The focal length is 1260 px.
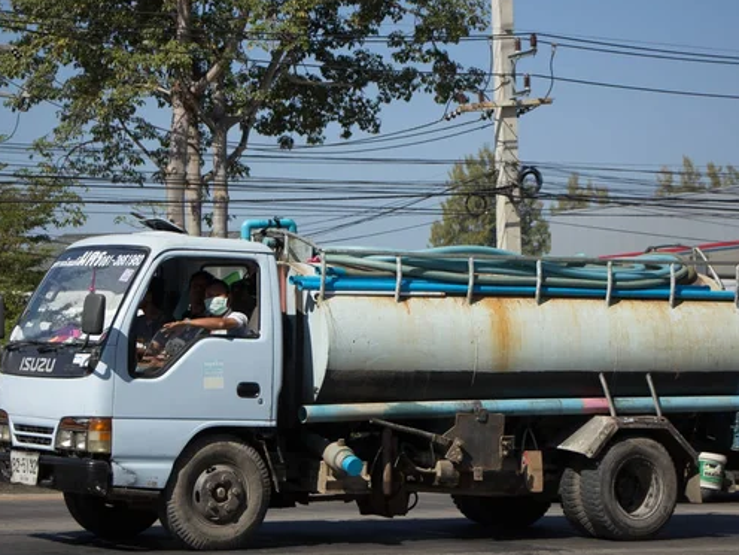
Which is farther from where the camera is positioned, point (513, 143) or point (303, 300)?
point (513, 143)

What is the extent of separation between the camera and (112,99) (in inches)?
860

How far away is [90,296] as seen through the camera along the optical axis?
872cm

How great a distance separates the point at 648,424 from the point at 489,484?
1.58 m

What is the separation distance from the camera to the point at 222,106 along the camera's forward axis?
23058mm

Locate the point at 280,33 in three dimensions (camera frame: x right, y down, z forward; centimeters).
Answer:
(-153, -421, 2186)

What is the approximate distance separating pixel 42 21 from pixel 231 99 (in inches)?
144

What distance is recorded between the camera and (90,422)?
880 cm

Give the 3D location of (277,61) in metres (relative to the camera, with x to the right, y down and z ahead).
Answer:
(-1.69, -3.96, 23.28)

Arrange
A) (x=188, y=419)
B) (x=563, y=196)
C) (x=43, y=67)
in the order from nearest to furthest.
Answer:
1. (x=188, y=419)
2. (x=43, y=67)
3. (x=563, y=196)

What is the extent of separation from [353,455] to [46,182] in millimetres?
16533

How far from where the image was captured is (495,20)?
24.0m

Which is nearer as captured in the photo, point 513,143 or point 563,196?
point 513,143

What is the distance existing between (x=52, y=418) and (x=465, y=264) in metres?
3.56

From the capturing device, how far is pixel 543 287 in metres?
10.7

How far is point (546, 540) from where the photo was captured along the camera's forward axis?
36.0ft

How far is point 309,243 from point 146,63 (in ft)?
40.8

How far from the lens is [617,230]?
1966 inches

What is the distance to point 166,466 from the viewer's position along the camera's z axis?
9.03 meters

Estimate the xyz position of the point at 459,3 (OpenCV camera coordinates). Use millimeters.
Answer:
(1686, -5112, 23644)

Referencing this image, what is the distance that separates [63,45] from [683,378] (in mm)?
14721

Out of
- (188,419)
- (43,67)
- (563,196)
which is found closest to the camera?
(188,419)

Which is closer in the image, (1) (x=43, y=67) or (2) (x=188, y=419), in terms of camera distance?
(2) (x=188, y=419)
